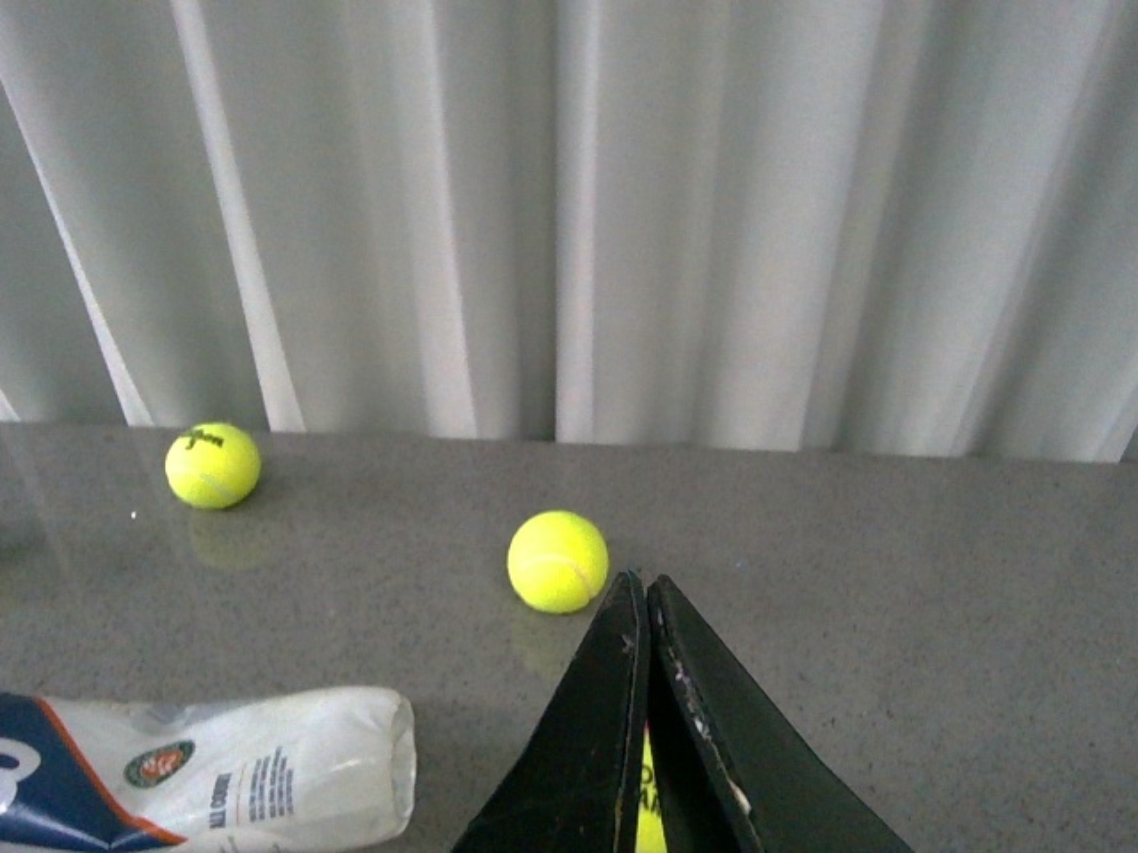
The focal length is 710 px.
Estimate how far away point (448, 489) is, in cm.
61.3
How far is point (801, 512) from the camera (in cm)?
59.1
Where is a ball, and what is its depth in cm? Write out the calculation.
Location: (559, 555)
Edge pixels: (557, 510), (557, 612)
Size in the image = 612 − 510 = 102 px
Physical size ≈ 6.7 cm
Distance from the camera = focal length × physical size ÷ size in the image = 710 × 6.7 ÷ 102 = 46.6 cm
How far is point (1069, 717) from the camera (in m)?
0.42
